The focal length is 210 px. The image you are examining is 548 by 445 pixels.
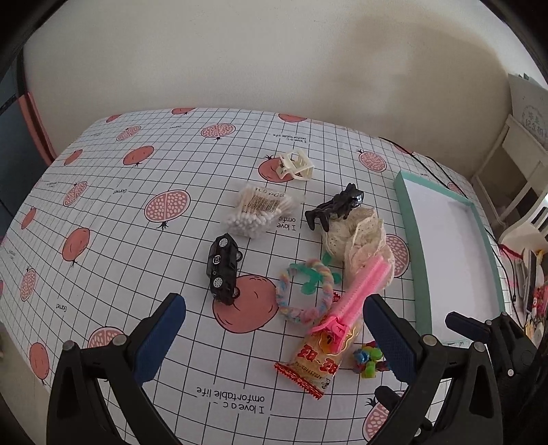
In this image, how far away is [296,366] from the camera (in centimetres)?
16.0

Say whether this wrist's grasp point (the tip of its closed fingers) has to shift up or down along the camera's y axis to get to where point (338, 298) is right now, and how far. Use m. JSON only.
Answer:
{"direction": "down", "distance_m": 0.029}

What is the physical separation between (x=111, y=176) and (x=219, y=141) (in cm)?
22.6

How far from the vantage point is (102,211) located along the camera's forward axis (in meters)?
0.259

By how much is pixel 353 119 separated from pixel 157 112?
1.786ft

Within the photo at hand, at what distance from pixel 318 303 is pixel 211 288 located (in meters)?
0.112

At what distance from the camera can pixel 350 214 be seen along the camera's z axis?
0.252m

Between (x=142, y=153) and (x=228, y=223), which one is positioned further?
(x=142, y=153)

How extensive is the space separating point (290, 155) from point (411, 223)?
21.5cm

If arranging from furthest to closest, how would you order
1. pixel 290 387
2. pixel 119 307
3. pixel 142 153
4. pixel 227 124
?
pixel 227 124
pixel 142 153
pixel 119 307
pixel 290 387

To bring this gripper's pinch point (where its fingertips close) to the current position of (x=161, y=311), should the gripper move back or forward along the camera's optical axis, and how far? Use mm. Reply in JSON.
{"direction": "back", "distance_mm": 47}

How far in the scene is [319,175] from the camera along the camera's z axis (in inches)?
12.87

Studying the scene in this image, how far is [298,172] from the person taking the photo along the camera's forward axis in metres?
0.312

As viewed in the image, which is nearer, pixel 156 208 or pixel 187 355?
pixel 187 355

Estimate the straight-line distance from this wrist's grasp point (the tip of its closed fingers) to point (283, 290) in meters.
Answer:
0.082

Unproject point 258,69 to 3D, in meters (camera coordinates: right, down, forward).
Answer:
(-0.038, -0.425, 0.414)

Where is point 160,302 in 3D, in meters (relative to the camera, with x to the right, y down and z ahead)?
(-0.124, 0.073, 0.200)

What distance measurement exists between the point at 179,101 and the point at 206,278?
1.921ft

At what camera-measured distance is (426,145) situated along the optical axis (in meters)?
0.464

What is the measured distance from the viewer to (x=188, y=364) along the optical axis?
16.8 centimetres

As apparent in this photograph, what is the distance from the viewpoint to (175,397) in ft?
0.477

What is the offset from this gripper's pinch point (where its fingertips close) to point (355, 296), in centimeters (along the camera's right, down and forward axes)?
(7.3, 1.9, 4.0)

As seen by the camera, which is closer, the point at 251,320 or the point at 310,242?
the point at 251,320

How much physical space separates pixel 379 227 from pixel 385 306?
0.151 meters

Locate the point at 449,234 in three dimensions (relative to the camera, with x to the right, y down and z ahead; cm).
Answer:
(31.6, -0.2, 28.1)

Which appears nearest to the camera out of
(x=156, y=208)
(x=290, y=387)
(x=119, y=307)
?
(x=290, y=387)

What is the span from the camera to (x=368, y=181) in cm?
33.4
